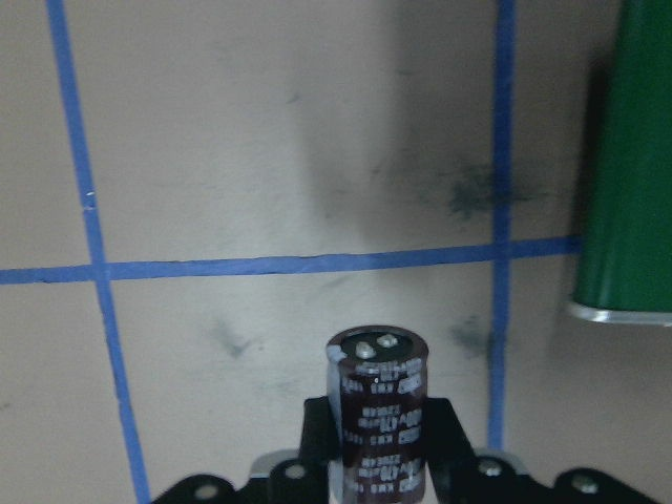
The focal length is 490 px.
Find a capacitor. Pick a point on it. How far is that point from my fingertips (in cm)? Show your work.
Where the fingertips would meet: pixel (376, 428), depth: about 16.0 cm
Capacitor: pixel (376, 377), depth: about 13.6 cm
Ahead = object depth - fingertip depth = 13.6 - 16.0 = -2.4 cm
Right of the fingertips: about -0.2 cm
Down from the fingertips: about -2.3 cm
Total distance = sqrt(ahead^2 + right^2 + down^2) = sqrt((-2.4)^2 + (-0.2)^2 + (-2.3)^2) = 3.3 cm
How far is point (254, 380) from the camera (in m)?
0.314
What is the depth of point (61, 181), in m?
0.289
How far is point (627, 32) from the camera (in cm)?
19.5
